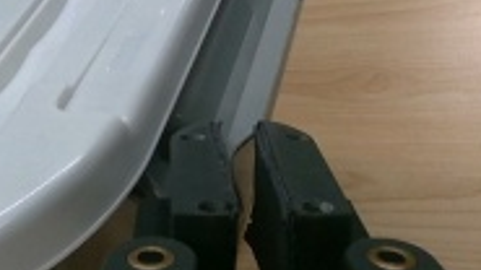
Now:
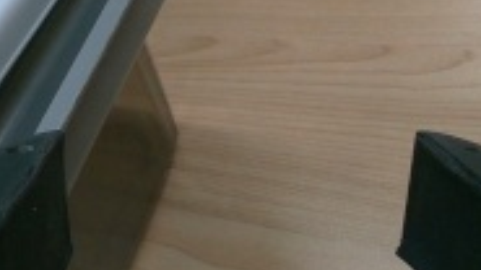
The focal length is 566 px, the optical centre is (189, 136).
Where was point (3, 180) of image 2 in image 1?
on the gripper
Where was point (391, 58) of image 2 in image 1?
out of view
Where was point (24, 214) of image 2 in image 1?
on the gripper
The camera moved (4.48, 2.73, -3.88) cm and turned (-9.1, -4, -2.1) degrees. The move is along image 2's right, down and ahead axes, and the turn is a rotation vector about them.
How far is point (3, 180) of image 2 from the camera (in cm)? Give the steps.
In image 1: it moves with the camera, so can't triangulate
Estimated depth ≈ 8.1 cm
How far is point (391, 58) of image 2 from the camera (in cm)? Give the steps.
In image 1: out of view, so can't triangulate
Estimated depth ≈ 24.7 cm
